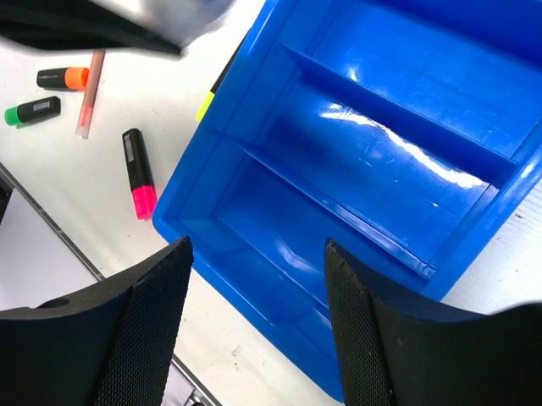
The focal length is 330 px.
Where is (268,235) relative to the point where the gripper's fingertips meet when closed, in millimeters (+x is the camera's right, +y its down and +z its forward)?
(4, 9, 163)

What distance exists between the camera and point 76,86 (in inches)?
16.74

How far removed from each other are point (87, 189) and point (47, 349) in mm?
427

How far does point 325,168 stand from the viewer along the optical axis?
0.290 metres

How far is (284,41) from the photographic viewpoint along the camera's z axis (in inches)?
10.06

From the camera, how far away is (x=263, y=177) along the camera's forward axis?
314mm

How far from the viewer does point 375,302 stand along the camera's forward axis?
0.079 m

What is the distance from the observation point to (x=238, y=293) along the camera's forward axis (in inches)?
9.21

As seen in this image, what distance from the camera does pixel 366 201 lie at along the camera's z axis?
27.4 centimetres

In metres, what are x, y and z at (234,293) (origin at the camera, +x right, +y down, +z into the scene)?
(-0.026, 0.061, 0.235)

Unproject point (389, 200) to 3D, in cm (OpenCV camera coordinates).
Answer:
(9.6, -0.6, 26.7)

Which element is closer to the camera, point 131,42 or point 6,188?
point 131,42

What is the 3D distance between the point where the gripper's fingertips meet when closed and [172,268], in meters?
0.043

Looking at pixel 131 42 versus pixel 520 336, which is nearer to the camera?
pixel 520 336

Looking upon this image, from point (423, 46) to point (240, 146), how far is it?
0.549ft

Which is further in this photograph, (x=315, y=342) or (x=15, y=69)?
(x=15, y=69)

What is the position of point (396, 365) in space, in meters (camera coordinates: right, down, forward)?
(0.024, 0.031, 0.064)

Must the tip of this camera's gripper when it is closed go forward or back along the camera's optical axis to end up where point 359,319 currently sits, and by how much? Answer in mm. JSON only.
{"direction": "back", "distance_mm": 60}

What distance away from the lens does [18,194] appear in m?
0.489

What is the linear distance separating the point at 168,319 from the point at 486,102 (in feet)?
0.842

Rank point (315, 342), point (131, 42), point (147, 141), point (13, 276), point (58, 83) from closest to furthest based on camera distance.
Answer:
point (131, 42) < point (315, 342) < point (147, 141) < point (58, 83) < point (13, 276)

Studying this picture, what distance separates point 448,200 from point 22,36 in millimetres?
277

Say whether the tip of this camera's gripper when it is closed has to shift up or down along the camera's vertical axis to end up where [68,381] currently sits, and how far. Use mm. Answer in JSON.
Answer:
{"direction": "down", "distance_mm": 16}

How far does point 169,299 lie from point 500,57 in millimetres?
273

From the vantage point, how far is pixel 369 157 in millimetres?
274

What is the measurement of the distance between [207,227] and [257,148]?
0.286ft

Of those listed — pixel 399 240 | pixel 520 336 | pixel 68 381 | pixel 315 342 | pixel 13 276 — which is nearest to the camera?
pixel 520 336
